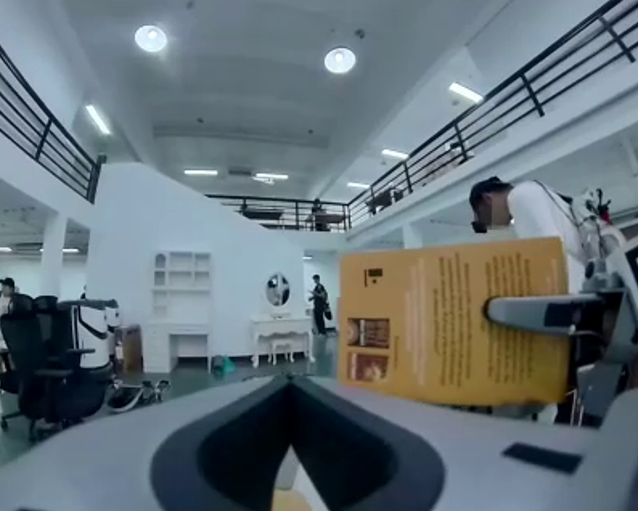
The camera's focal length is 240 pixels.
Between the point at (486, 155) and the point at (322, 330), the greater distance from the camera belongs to the point at (322, 330).
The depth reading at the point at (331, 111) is 5.88 metres.
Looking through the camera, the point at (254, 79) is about 4.62 metres away.
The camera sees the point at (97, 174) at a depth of 3.21 metres.
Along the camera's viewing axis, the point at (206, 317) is 3.55 metres out.
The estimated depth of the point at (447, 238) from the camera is 5.92 metres.
